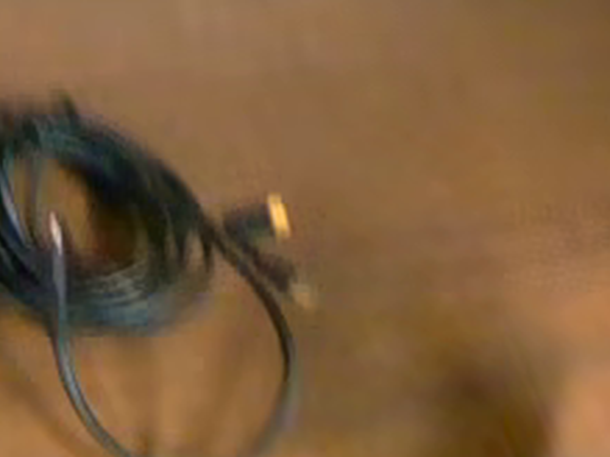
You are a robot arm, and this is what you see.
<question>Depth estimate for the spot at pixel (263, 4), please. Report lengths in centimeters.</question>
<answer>59 cm</answer>
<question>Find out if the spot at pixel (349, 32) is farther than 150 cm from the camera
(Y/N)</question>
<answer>N</answer>
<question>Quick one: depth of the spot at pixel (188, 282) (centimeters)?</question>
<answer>43 cm</answer>
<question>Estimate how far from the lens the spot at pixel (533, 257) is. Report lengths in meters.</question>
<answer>0.58 m</answer>
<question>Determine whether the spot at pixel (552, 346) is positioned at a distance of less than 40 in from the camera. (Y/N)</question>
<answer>Y</answer>
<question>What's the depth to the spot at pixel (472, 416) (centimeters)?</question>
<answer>49 cm</answer>
